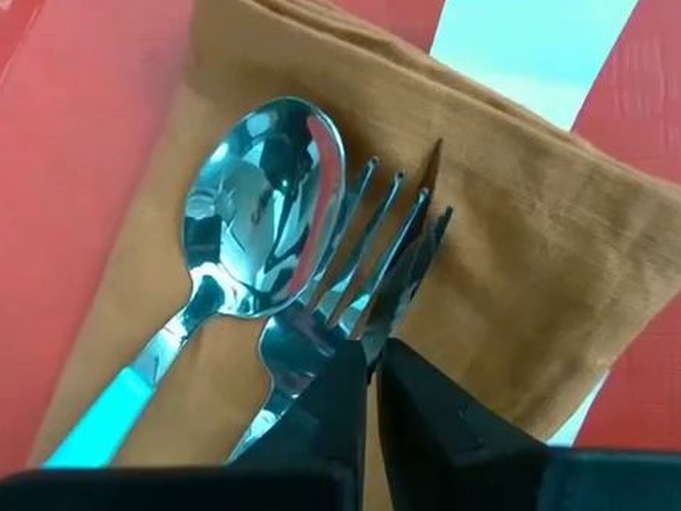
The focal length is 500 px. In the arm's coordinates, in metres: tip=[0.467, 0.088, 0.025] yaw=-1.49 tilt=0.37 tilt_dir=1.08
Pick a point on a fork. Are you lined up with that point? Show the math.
Fork: at (296, 343)
Where the gripper would land: (384, 332)
Gap right in the image: about -0.020 m
Gap up in the image: about -0.002 m
Image right, in the arm's axes = (cos(yaw), sin(yaw)) = (cos(-1.49), sin(-1.49)) = (0.081, -0.997)
Image up, in the arm's axes = (-sin(yaw), cos(yaw)) = (0.997, 0.081)
Move = gap right * image right + gap up * image up = -0.020 * (0.081, -0.997) + (-0.002) * (0.997, 0.081) = (-0.004, 0.020) m
Goal = tip + move = (0.467, 0.088) + (-0.004, 0.020) = (0.463, 0.108) m
Length of the move = sqrt((-0.004)^2 + 0.020^2) = 0.02040 m
Lined up (within 0.02 m)? 0.02040 >= 0.02, so no
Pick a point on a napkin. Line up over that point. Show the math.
Napkin: at (556, 227)
Where the gripper would land: (384, 332)
Gap right in the image: about 0.036 m
Gap up in the image: about 0.029 m
Image right, in the arm's axes = (cos(yaw), sin(yaw)) = (cos(-1.49), sin(-1.49)) = (0.081, -0.997)
Image up, in the arm's axes = (-sin(yaw), cos(yaw)) = (0.997, 0.081)
Move = gap right * image right + gap up * image up = 0.036 * (0.081, -0.997) + 0.029 * (0.997, 0.081) = (0.032, -0.034) m
Goal = tip + move = (0.467, 0.088) + (0.032, -0.034) = (0.499, 0.054) m
Length of the move = sqrt(0.032^2 + (-0.034)^2) = 0.047 m
Lined up already (within 0.02 m)? 0.047 >= 0.02, so no
